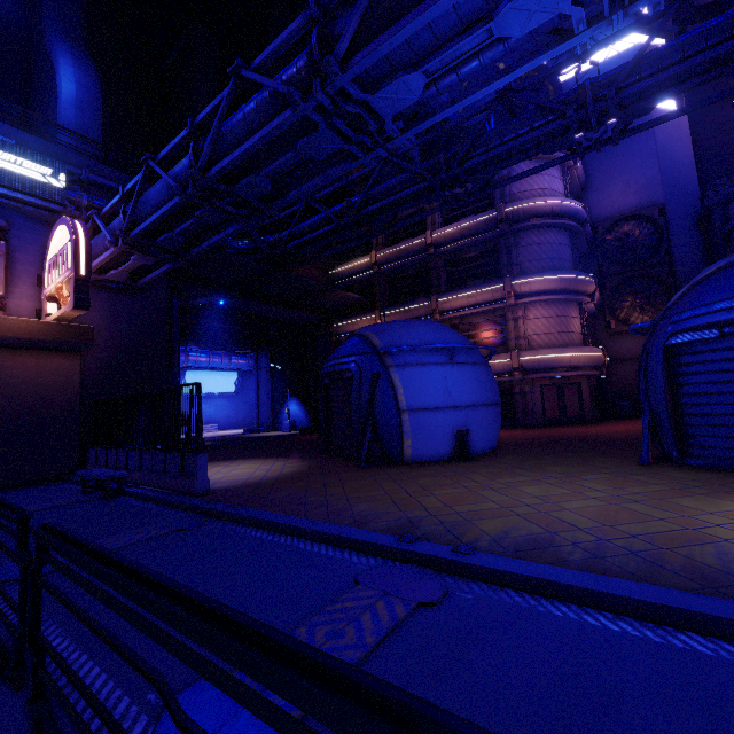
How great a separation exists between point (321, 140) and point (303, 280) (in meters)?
14.7

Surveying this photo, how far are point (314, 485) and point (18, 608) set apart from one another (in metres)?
6.93

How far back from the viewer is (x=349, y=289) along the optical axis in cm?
3192

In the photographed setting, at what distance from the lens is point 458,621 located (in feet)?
11.3

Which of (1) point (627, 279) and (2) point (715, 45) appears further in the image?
(1) point (627, 279)

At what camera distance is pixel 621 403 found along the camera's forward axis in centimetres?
2562

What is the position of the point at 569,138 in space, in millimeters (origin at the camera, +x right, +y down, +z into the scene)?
(7076, -7998, 12828)

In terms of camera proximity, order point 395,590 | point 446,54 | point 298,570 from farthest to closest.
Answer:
point 446,54 > point 298,570 > point 395,590

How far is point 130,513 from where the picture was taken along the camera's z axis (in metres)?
8.18

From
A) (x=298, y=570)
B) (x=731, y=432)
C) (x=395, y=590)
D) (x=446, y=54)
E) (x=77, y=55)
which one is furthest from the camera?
(x=77, y=55)

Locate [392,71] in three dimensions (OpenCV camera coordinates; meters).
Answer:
(0.55, -6.26, 7.77)

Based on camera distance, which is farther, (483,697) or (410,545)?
(410,545)

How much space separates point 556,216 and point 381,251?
12.2m

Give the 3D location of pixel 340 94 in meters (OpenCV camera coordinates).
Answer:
(-0.59, -5.96, 8.03)

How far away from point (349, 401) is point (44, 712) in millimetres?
11490

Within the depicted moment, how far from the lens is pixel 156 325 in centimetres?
1972

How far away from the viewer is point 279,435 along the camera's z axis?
2931 cm

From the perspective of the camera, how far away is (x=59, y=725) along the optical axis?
7.74 feet

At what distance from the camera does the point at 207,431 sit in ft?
137

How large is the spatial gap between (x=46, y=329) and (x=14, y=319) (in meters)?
0.90

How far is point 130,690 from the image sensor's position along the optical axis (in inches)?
111

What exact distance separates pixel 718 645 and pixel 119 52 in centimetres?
4732
